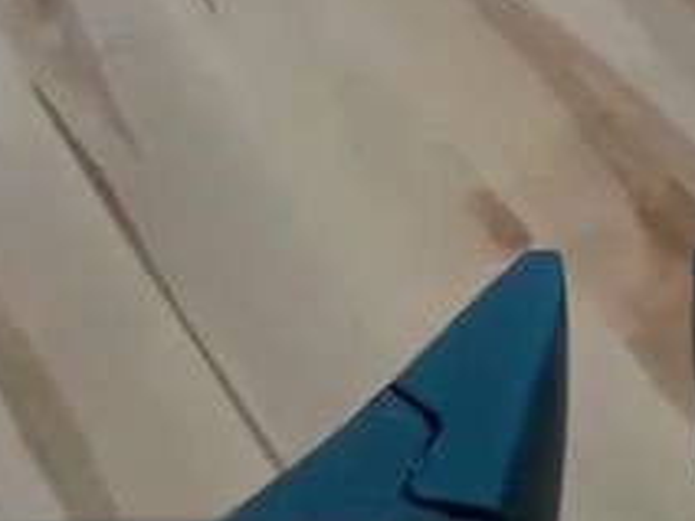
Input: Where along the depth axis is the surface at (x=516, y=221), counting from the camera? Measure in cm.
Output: 29.1 centimetres from the camera.
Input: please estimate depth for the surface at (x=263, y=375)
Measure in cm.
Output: The depth is 28.0 centimetres.
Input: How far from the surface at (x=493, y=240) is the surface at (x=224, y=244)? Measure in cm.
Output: 7.1 centimetres or so.
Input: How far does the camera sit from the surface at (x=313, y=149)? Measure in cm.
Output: About 30.5 centimetres.
